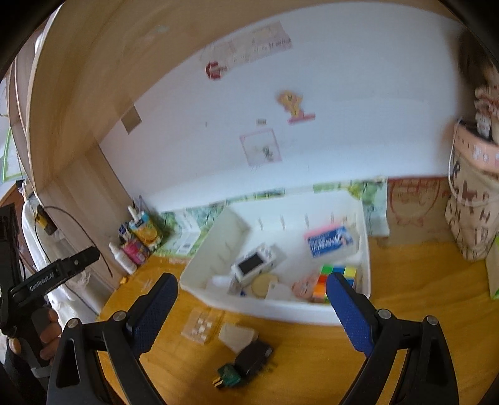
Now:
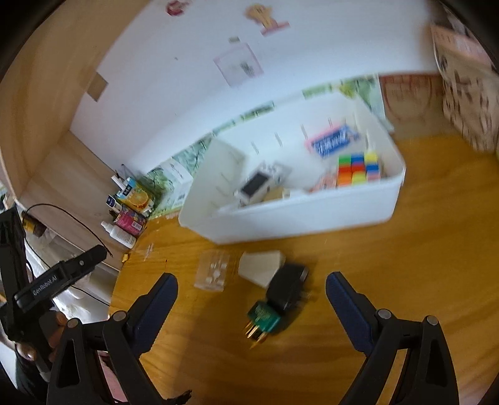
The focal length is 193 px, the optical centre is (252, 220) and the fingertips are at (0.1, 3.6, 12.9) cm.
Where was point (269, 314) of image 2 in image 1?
[232, 375]
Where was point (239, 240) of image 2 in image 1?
[225, 308]
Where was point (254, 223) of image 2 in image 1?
[238, 305]
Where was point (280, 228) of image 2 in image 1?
[259, 312]
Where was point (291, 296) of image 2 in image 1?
[254, 365]
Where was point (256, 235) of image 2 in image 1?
[239, 310]
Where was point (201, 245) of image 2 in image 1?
[194, 300]
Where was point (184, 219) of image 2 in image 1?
[184, 281]
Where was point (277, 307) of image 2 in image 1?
[240, 371]
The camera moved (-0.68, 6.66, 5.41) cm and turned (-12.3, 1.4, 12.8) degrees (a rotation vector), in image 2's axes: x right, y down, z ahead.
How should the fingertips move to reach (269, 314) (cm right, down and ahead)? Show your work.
Match in image 1: (232, 375)
Lens distortion: too large to triangulate
Depth by eye ≈ 18.3 cm
Right of the camera ≈ 1.7 cm
Down from the camera ≈ 9.8 cm
Offset = (right, down, depth) - fingertips = (1.7, 9.8, 18.3) - (0.1, 3.6, 12.9) = (1.6, 6.2, 5.4) cm
Would closing now pinch that exact spot? no
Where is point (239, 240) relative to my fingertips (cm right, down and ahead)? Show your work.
Match in image 1: (225, 308)
Lens distortion: too large to triangulate
Depth by eye ≈ 30.1 cm
Right of the camera = (x - centre x) × depth / focal length = (239 - 252) × 30.1 / 193 = -2.0 cm
Down from the camera = (y - centre y) × depth / focal length = (240 - 220) × 30.1 / 193 = 3.1 cm
Offset = (right, down, depth) - fingertips = (-2.0, 3.1, 30.1) - (0.1, 3.6, 12.9) = (-2.1, -0.5, 17.2) cm
Would closing now pinch that exact spot? no
